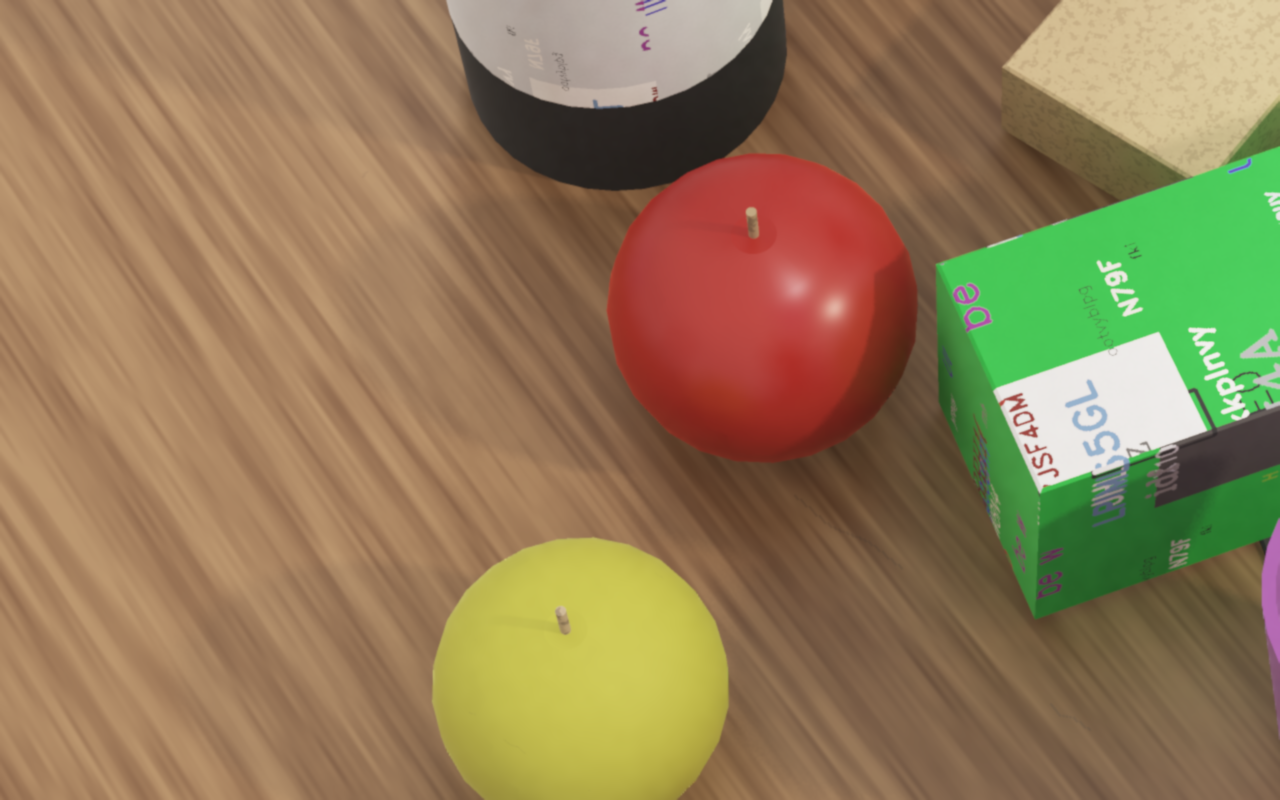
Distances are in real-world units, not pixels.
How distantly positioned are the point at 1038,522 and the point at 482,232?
191 millimetres

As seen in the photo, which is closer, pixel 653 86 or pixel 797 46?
pixel 653 86

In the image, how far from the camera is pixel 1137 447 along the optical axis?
728 millimetres

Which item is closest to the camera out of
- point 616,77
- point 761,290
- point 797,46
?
point 761,290

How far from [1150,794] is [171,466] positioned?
262 mm

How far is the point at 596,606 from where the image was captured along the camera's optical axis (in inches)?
28.76

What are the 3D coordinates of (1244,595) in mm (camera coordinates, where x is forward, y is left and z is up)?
(786, -148, -48)

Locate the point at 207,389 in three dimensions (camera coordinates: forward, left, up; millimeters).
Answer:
(840, 113, 3)

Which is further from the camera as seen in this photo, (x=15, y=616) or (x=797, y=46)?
(x=797, y=46)

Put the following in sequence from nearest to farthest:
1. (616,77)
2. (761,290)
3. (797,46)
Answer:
(761,290) → (616,77) → (797,46)

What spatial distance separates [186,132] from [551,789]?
244 mm

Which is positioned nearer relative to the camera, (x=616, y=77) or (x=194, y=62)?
(x=616, y=77)

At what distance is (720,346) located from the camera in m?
0.761

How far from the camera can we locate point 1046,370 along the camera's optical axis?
2.425 feet

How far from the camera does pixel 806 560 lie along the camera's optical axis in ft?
2.628

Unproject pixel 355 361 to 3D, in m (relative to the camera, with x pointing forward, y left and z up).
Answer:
(0.840, 0.074, 0.010)

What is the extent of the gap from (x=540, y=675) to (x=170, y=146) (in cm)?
22.8

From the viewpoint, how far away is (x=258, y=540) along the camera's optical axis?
818 millimetres

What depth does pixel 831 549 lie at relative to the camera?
80.2cm

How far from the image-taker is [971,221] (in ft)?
2.766

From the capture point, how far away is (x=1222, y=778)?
0.764 metres

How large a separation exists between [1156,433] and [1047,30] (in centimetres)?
14.6

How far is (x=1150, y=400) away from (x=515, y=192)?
0.670 ft
